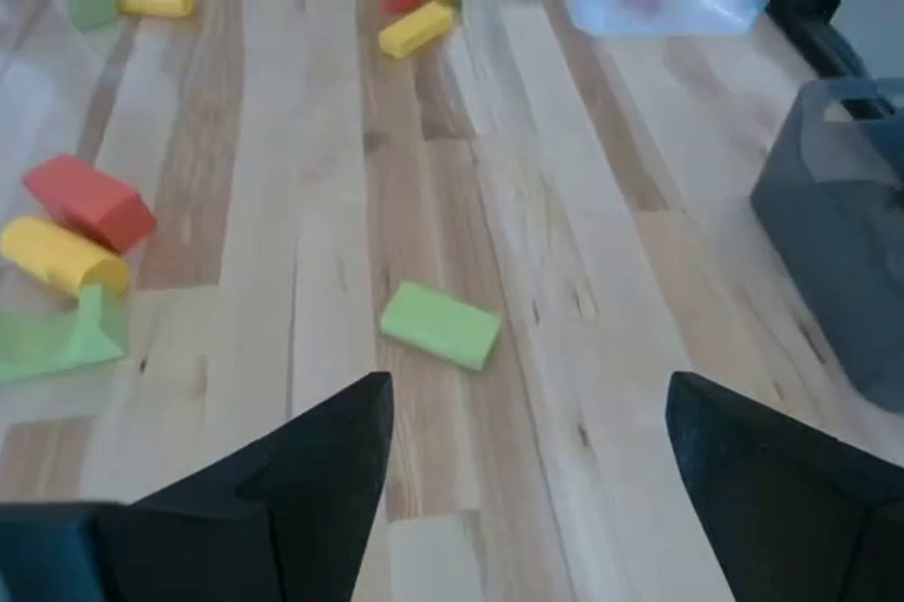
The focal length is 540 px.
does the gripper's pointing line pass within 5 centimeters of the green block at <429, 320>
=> no
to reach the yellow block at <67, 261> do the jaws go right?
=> no
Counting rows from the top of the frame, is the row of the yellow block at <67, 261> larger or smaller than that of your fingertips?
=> smaller
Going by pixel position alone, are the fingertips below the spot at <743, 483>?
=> no
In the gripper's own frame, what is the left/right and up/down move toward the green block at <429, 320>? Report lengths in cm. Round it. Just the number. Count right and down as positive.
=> [-4, 6]
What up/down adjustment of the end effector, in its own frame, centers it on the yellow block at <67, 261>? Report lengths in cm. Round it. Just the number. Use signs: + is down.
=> 2
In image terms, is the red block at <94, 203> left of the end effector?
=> yes
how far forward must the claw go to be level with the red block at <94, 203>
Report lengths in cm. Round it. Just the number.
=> 21
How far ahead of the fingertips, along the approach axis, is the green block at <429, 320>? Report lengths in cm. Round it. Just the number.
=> 18
